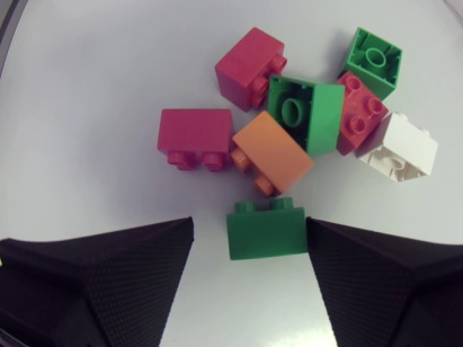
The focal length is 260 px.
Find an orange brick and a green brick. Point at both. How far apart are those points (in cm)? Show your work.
Orange brick: at (266, 151), depth ~ 10.5 cm
Green brick: at (266, 232), depth ~ 10.0 cm
Difference across the image ~ 3.3 cm
Depth difference = 10.5 - 10.0 = 0.5 cm
Total distance = sqrt(difference across the image**2 + depth difference**2) = sqrt(3.3**2 + 0.5**2) = 3.3 cm
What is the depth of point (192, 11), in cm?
15.9
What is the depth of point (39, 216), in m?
0.128
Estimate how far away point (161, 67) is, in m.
0.149
